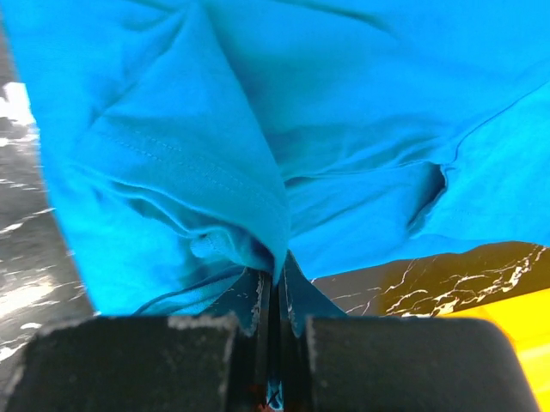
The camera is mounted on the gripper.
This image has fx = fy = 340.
[request] Depth reading at the spot at [137, 226] in m?
[reply] 0.182 m
[request] Estimate depth: the spot at [164, 178]. Measure in m.
[reply] 0.151 m
[request] What's the as-the-crow-flies distance from the spot at [137, 226] to the spot at [395, 238] in m?
[reply] 0.175 m
[request] Now find how far the spot at [437, 190] is from the spot at [270, 59]. Measure in m.
[reply] 0.146 m
[request] Say how much deeper the spot at [437, 190] sits than the spot at [369, 395]. Measure in m.
[reply] 0.204 m
